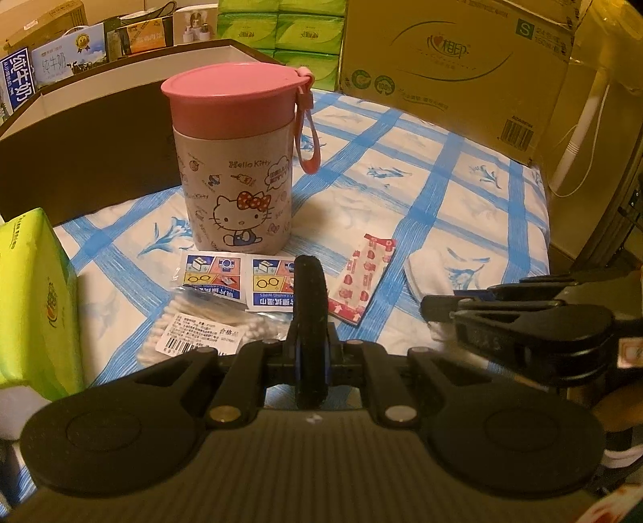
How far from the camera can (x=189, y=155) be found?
0.555ft

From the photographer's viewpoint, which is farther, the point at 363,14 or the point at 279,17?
the point at 279,17

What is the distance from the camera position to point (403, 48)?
41.6 cm

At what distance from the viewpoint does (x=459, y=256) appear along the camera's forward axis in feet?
0.85

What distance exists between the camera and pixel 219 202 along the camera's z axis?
7.43 inches

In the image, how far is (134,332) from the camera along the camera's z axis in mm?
180

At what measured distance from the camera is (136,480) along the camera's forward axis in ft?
0.11

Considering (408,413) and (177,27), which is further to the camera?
(177,27)

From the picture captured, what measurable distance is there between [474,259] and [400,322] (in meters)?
0.11

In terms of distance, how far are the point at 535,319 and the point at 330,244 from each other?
0.18 m

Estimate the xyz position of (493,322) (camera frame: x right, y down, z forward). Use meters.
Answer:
(0.083, 0.031, 0.117)

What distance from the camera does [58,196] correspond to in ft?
0.72

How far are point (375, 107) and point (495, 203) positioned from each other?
0.921ft

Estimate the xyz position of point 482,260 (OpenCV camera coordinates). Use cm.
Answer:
(16.3, 0.6, 25.7)

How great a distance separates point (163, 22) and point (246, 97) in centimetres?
70.4

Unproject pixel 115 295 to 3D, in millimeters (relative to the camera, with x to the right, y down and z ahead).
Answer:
(-155, 32, 197)

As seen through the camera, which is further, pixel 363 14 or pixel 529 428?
pixel 363 14

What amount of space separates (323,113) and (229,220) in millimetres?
337

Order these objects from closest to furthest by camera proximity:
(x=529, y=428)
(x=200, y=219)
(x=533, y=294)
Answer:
(x=529, y=428) < (x=533, y=294) < (x=200, y=219)

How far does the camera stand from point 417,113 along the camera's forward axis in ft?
1.60

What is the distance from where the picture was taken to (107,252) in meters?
0.22

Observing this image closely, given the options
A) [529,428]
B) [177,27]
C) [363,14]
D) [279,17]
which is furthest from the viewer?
[177,27]
